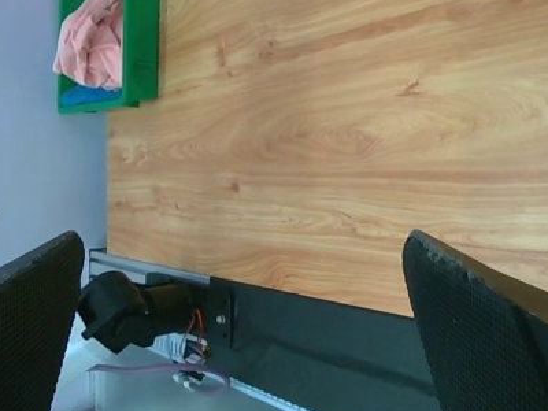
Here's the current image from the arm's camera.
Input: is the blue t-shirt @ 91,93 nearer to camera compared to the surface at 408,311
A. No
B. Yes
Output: A.
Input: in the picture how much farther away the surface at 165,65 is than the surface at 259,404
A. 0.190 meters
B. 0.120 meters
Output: B.
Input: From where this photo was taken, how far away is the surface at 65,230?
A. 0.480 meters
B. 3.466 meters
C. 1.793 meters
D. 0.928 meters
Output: D.
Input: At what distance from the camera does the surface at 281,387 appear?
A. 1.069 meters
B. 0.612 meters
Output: B.
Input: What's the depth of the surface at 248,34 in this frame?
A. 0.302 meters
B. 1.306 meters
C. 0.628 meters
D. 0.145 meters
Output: C.
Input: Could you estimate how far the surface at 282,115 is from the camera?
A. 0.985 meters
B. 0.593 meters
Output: B.
